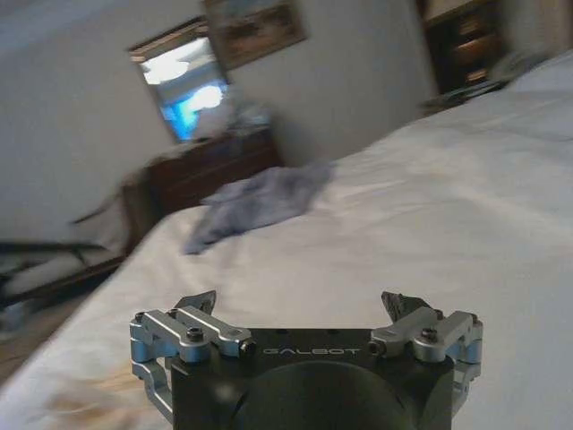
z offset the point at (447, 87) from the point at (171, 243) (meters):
1.87
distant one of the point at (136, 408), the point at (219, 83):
point at (219, 83)
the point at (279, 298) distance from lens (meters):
0.62
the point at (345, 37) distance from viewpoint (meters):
3.19
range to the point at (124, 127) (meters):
3.43
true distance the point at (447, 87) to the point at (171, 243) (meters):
2.94
